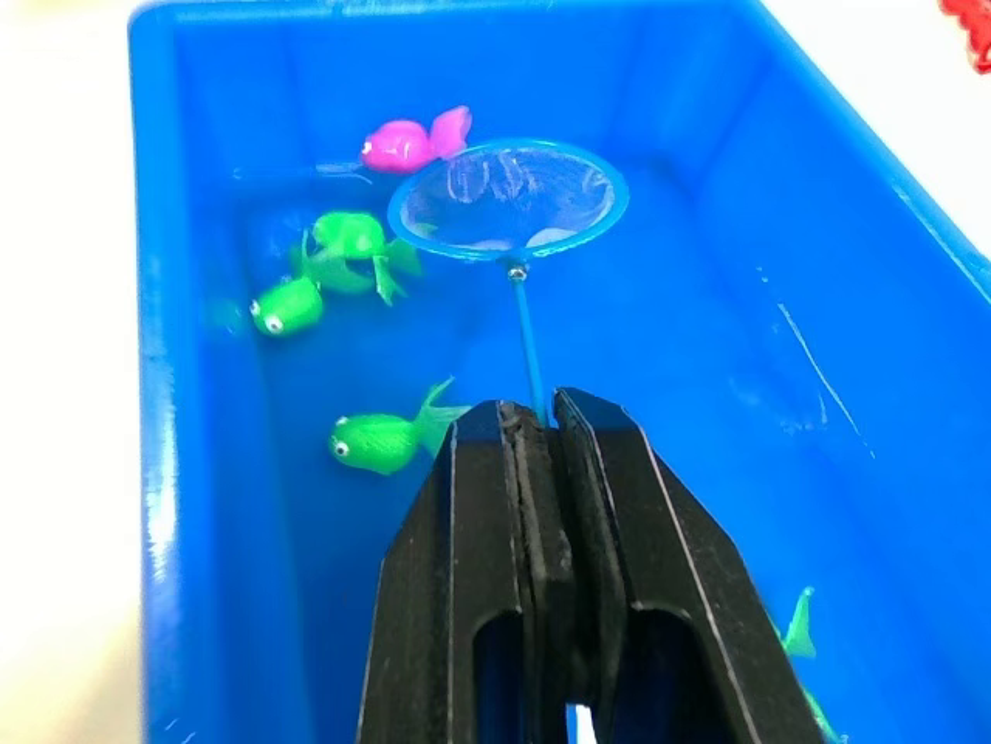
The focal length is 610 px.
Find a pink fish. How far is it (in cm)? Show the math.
Position in the image: (400, 148)
Edge pixels: (360, 156), (466, 132)
Apparent span = √((466 - 360)² + (156 - 132)²) = 109 px
Real span ≈ 4.0 cm
Depth = focal length · real span / apparent span = 610 · 4.0 / 109 = 22.4 cm
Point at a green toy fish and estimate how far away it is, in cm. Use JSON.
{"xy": [799, 644], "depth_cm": 16.8}
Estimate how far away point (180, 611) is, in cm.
9.5
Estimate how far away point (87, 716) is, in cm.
15.1
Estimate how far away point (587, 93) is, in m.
0.226
